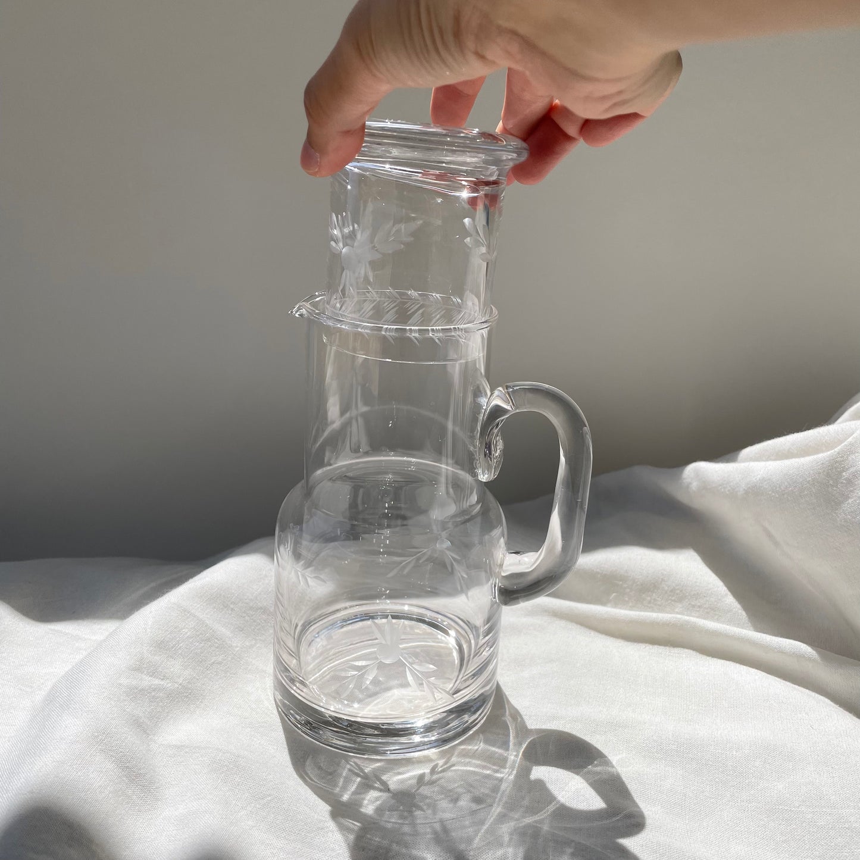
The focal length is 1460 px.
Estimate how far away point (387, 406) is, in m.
0.607
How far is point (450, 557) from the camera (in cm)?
63.5
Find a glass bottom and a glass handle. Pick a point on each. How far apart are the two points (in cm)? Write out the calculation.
Glass bottom: at (384, 681), depth: about 63.0 cm
Glass handle: at (566, 485), depth: about 61.8 cm
Gap in the image plane: about 11.5 cm
Depth gap = 63.0 - 61.8 = 1.2 cm
Distance = sqrt(gap in the image plane^2 + depth gap^2) = sqrt(11.5^2 + 1.2^2) = 11.6 cm
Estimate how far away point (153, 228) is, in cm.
78.4
